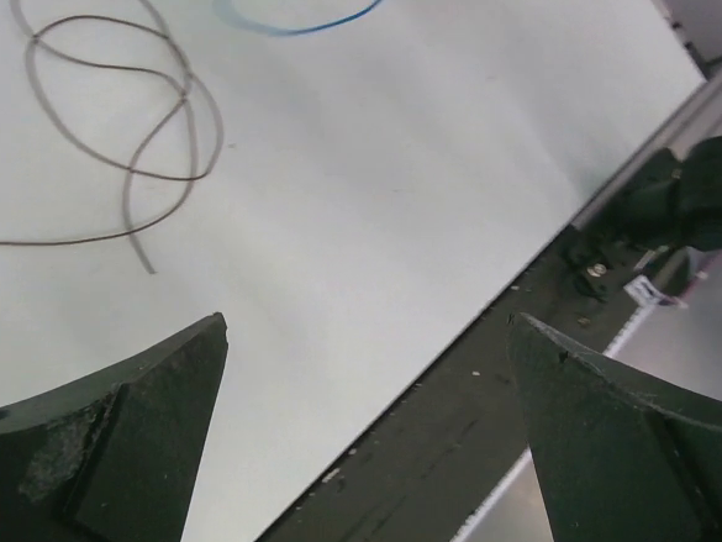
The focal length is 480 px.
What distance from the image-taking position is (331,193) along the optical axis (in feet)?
1.358

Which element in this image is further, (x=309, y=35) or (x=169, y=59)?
(x=309, y=35)

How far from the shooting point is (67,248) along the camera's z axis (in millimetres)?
347

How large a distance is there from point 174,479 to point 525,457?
0.405 meters

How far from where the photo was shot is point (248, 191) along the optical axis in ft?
1.286

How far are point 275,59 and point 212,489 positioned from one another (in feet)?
1.145

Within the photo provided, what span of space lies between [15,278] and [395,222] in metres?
0.290

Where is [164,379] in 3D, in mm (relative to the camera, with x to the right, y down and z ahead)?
(-43, 24, 105)

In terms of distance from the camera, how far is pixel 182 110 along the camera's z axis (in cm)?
38.2

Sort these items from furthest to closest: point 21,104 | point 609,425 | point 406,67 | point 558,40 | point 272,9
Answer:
point 558,40 → point 406,67 → point 272,9 → point 21,104 → point 609,425

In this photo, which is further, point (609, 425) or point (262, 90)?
point (262, 90)

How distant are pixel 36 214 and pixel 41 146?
5.0 cm

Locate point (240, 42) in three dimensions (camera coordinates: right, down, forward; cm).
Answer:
(-10.2, -19.2, 40.3)

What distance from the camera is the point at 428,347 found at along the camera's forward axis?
1.402 ft

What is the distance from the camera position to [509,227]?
0.467 m

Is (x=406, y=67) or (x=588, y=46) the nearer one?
(x=406, y=67)

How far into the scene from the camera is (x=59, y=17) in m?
0.361

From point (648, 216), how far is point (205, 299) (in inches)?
16.48

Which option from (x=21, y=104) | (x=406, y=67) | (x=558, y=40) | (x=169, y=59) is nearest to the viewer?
(x=21, y=104)

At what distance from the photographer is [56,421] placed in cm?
7.2

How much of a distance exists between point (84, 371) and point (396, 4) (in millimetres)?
414

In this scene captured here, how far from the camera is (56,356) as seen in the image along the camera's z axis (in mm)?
337

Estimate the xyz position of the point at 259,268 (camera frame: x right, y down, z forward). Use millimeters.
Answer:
(-81, -2, 388)
